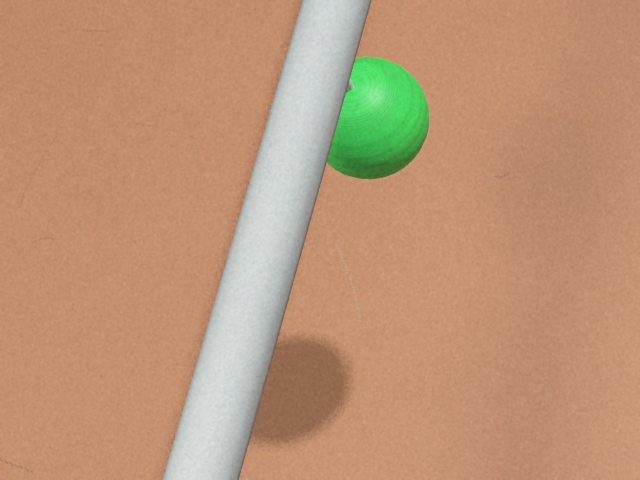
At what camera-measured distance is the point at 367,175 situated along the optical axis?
81.9 centimetres

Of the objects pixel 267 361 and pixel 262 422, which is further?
pixel 262 422

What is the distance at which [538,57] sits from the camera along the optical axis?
3.267 feet

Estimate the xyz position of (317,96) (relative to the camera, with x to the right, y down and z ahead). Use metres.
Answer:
(-0.001, -0.043, 0.765)

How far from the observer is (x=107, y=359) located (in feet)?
3.219

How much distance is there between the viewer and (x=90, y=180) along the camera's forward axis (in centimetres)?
102.6

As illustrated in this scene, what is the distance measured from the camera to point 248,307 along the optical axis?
2.405 feet

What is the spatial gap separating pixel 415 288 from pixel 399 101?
0.163m

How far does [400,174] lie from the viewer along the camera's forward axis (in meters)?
0.986

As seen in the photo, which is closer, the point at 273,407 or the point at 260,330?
the point at 260,330

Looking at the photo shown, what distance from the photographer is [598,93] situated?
98.0cm

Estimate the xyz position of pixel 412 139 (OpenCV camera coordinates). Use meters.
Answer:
(0.030, -0.032, 0.813)

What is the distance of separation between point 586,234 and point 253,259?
0.242 m

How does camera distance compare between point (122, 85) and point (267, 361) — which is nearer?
point (267, 361)

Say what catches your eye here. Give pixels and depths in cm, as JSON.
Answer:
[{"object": "ball", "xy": [379, 121], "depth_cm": 80.5}]

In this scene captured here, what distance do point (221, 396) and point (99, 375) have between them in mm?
264

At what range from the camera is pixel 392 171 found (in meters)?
0.820

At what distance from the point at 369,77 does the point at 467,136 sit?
0.599ft
